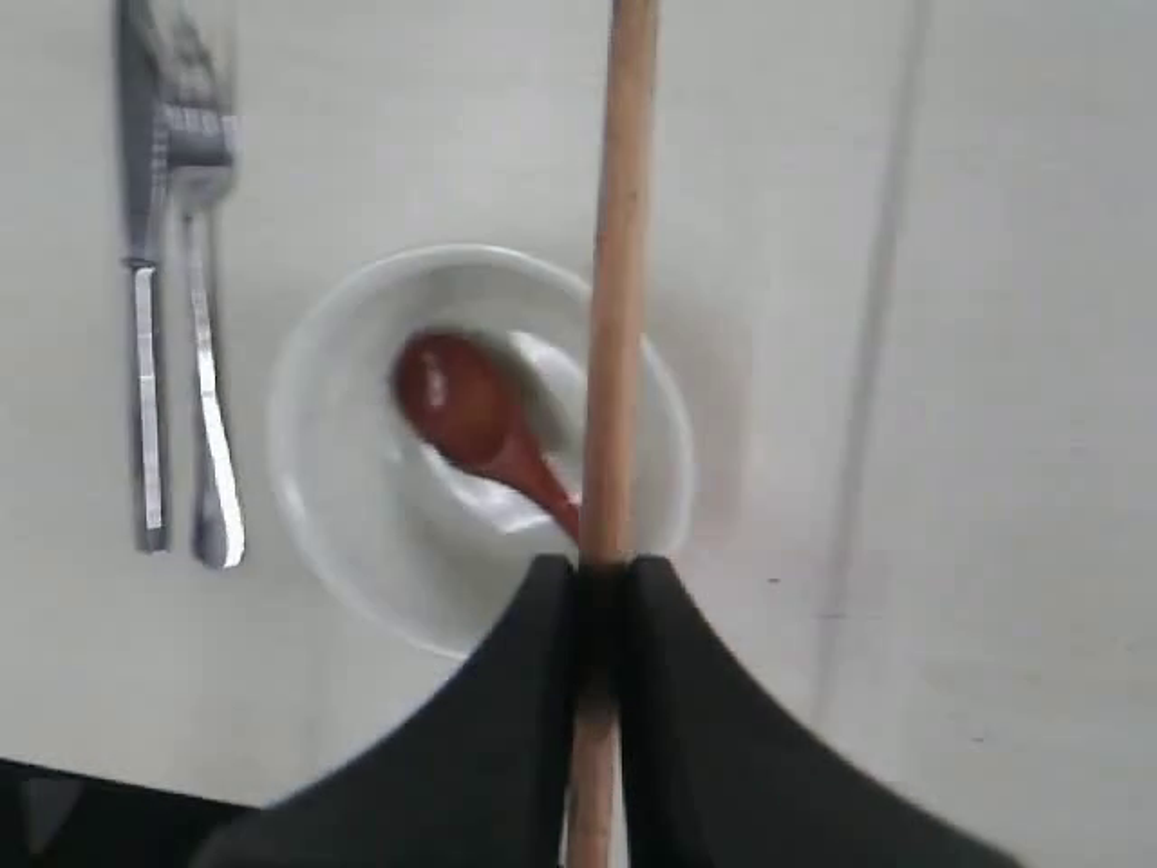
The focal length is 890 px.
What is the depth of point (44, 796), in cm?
49.2
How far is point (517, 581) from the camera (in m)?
0.308
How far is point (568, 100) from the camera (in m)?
0.291
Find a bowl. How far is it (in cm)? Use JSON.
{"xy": [423, 543], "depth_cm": 30.6}
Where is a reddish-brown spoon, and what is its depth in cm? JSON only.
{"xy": [456, 396], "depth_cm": 28.6}
